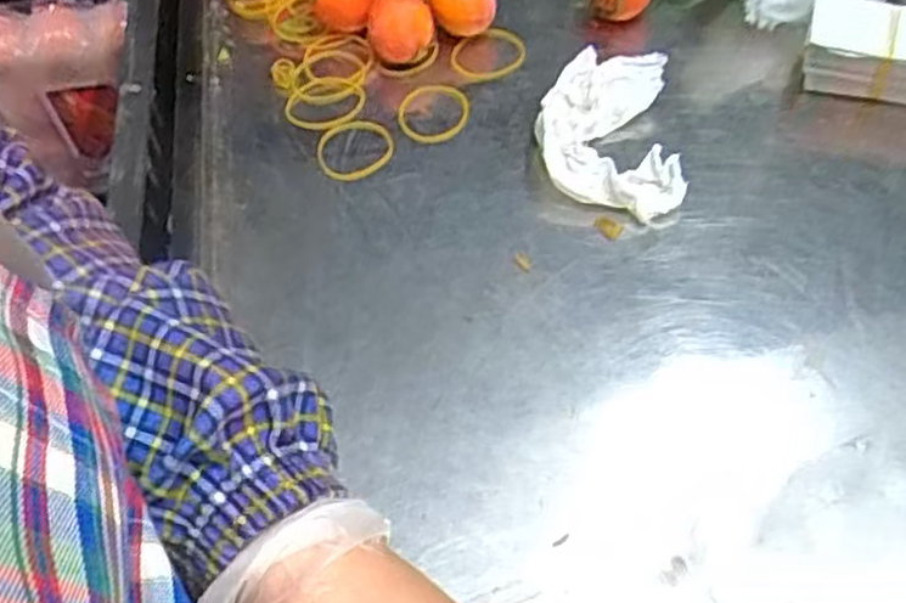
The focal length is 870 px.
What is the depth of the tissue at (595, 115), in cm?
51.2
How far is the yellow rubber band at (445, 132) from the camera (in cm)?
54.8
